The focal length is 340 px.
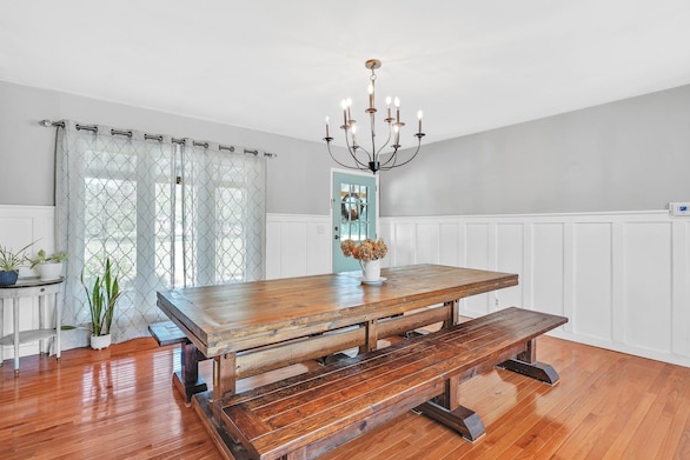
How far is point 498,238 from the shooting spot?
4088mm

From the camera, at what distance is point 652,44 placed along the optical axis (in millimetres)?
2227

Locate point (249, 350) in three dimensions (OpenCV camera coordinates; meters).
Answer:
(-0.57, 0.72, 2.04)

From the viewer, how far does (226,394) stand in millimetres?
1739

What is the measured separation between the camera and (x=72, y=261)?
10.1 ft

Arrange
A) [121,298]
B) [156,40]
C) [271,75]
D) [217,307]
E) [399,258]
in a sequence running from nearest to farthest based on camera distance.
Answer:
[217,307] → [156,40] → [271,75] → [121,298] → [399,258]

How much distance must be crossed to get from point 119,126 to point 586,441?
446cm

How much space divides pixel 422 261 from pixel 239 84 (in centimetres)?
336

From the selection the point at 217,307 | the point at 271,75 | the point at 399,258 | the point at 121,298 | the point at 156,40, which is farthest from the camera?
the point at 399,258

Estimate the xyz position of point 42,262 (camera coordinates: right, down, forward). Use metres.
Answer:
(-2.54, 0.28, 2.85)

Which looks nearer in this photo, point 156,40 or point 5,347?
point 156,40

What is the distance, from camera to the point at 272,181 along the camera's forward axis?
4415mm

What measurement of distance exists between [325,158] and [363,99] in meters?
1.79

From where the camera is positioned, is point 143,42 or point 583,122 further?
point 583,122

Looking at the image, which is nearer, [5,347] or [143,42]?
[143,42]

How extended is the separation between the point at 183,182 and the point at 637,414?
13.8 ft

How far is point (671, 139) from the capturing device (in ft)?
9.60

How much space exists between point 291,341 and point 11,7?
253 cm

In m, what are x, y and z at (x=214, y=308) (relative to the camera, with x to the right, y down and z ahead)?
(-0.70, 0.42, 1.81)

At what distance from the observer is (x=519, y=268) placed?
3.90 m

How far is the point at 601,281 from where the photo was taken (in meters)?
3.32

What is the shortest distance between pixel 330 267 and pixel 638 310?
11.4 feet

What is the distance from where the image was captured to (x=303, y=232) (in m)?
4.70
